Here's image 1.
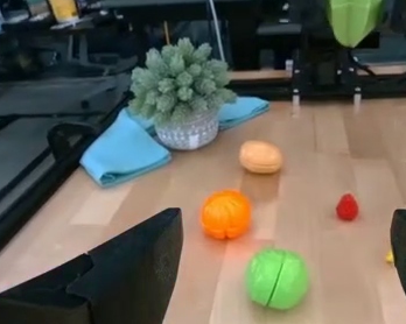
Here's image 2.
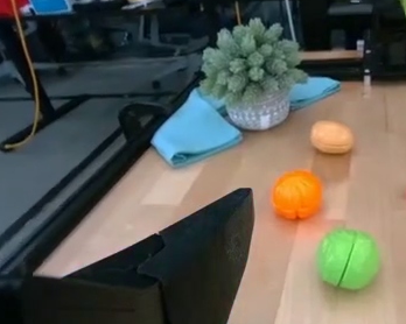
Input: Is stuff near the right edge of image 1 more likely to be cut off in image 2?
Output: yes
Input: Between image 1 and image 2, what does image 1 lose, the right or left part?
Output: left
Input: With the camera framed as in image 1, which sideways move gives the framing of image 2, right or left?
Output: left
